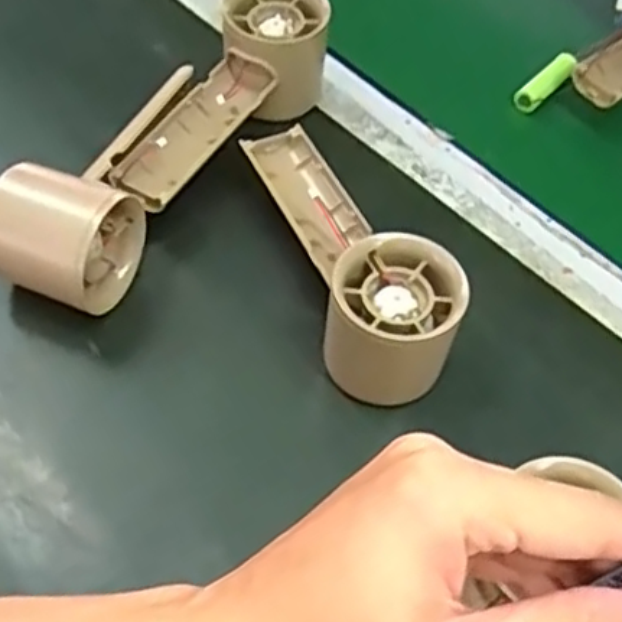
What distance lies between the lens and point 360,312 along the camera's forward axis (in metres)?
0.36

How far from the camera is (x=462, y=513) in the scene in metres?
0.20

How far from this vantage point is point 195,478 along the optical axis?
36.0 centimetres

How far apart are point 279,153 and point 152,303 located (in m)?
0.10

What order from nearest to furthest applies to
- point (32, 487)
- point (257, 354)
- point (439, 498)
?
point (439, 498)
point (32, 487)
point (257, 354)

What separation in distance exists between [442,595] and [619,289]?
278 millimetres

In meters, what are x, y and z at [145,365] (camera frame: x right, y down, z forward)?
(-0.078, 0.026, 0.397)

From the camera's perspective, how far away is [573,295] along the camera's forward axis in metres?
0.44

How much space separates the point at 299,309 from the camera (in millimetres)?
420

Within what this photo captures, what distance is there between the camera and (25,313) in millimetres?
401

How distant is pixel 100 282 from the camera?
40.3 centimetres

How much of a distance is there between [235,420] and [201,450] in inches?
0.84

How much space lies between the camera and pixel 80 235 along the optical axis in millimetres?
367

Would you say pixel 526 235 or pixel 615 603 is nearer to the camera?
pixel 615 603

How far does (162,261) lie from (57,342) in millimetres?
71

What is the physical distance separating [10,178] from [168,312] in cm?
9.4

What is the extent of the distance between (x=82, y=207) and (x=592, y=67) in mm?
315

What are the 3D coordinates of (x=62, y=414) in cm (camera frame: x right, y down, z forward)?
(-11.0, 4.6, 37.2)

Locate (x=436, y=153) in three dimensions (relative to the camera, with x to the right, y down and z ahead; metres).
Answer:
(0.071, -0.088, 0.490)

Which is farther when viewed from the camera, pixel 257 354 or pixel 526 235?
pixel 526 235

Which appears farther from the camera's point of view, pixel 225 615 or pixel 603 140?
pixel 603 140

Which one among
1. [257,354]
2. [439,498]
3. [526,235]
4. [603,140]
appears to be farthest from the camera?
[603,140]

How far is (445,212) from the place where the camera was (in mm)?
465
